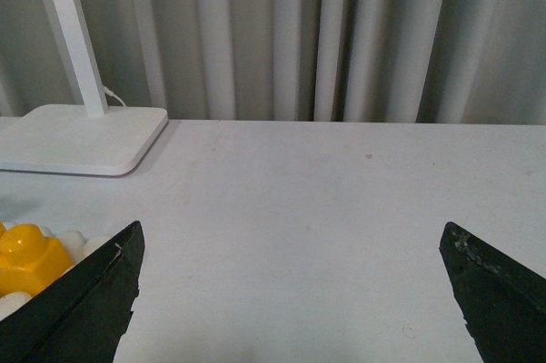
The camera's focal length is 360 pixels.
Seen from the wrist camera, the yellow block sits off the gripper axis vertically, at 11.1 cm down.
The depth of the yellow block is 23.6 cm.
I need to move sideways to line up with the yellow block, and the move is 16.6 cm to the left.
